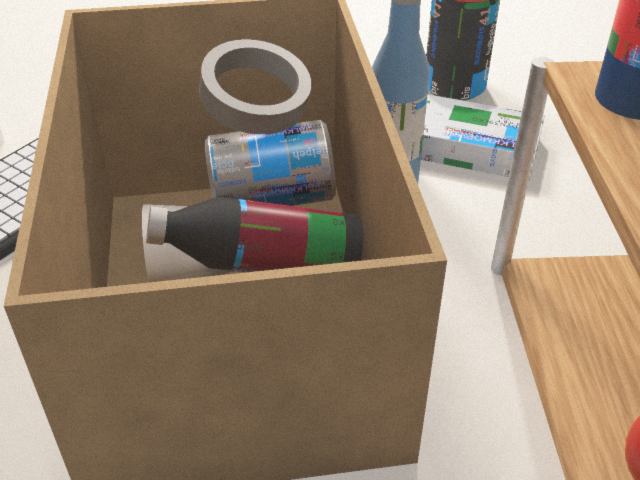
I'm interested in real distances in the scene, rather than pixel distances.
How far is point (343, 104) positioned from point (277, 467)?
1.168 ft

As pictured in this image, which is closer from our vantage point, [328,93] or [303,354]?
[303,354]

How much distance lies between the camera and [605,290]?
29.40 inches

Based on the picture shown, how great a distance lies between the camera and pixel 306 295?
0.480 m

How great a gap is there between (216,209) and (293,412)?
0.174 metres

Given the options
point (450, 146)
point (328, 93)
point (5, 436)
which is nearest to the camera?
point (5, 436)

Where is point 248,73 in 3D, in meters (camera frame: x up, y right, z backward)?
(0.167, -0.072, -0.793)

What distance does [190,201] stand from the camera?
0.864m

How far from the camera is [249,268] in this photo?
64.2 centimetres

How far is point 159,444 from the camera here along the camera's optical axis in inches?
21.95

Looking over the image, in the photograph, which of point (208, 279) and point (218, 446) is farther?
point (218, 446)

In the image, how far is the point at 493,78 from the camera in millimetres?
1065

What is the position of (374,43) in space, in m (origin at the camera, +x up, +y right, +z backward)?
(0.284, 0.079, -1.139)

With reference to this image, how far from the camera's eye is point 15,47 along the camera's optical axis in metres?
1.131

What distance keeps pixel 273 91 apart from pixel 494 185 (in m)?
0.273

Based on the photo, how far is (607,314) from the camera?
2.374 feet

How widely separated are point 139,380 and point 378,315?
0.160 meters
